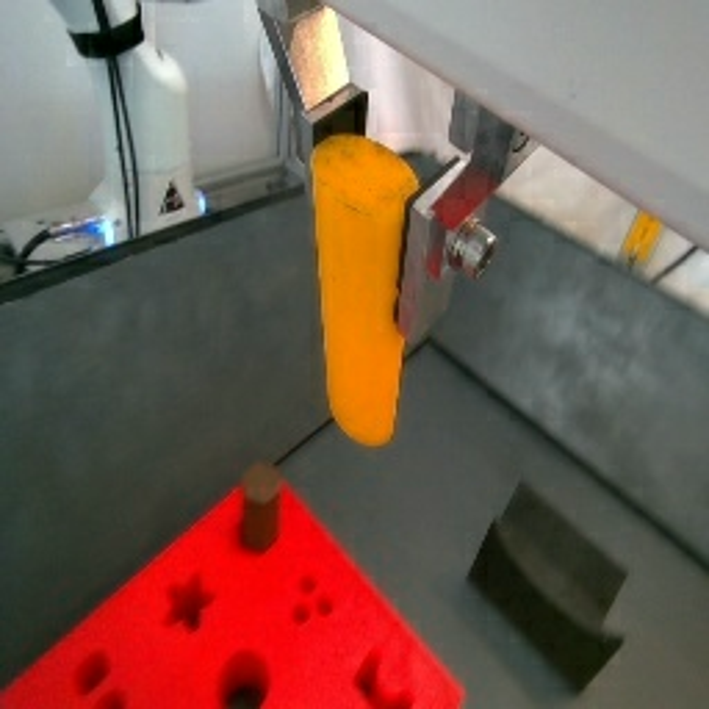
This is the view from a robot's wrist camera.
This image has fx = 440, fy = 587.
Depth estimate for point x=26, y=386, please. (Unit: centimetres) 34.6
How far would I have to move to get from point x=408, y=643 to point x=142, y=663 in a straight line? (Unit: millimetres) 199
